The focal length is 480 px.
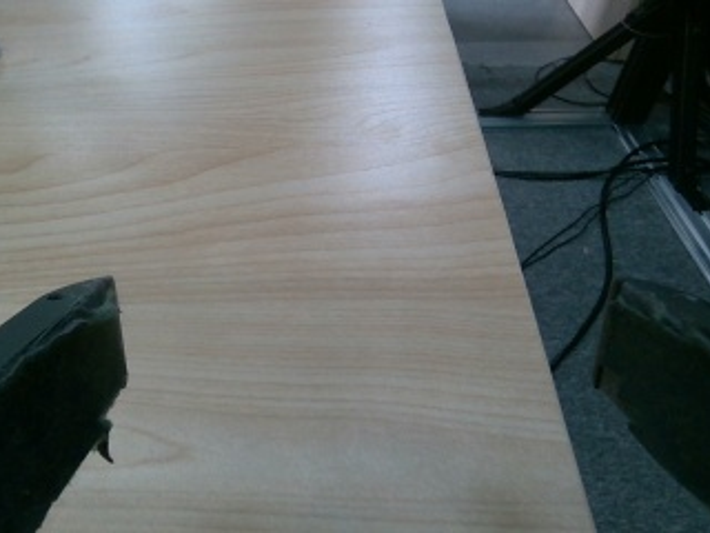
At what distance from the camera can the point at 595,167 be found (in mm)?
1252

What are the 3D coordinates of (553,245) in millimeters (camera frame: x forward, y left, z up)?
(1082, -429, 46)

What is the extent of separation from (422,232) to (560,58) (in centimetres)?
172.9

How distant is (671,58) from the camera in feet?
4.131

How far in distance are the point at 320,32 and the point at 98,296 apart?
0.259 m

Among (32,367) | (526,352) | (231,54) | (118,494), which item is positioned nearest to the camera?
(32,367)

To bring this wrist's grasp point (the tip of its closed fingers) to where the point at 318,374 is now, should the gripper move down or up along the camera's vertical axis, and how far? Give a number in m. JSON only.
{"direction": "down", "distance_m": 0.025}

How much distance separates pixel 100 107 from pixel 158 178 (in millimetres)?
75

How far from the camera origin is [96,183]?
200mm

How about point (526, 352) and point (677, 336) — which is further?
point (526, 352)

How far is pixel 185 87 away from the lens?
25.0 cm

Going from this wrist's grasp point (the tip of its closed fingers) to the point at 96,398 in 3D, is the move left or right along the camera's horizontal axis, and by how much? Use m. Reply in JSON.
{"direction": "left", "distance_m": 0.042}

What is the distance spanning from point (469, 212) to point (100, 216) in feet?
0.476

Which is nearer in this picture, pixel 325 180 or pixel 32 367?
pixel 32 367

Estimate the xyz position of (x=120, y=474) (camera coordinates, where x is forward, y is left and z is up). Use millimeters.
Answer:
(122, 62, -55)

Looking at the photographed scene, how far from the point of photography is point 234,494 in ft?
0.394

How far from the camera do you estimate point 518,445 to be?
0.130 m

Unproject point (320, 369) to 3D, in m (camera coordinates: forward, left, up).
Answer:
(0.143, 0.010, -0.031)

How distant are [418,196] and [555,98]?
1455 millimetres

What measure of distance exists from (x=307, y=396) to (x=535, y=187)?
3.865 feet

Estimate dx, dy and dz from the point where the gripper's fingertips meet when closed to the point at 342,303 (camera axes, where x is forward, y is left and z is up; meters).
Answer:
(0.047, 0.004, -0.006)

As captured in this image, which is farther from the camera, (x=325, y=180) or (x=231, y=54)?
(x=231, y=54)

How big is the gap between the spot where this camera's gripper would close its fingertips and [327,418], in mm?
42

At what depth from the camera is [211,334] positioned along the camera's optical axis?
0.495ft

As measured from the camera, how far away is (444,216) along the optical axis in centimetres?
18.6

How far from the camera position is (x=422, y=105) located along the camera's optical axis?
0.776 ft

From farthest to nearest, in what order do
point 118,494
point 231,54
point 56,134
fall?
point 231,54, point 56,134, point 118,494
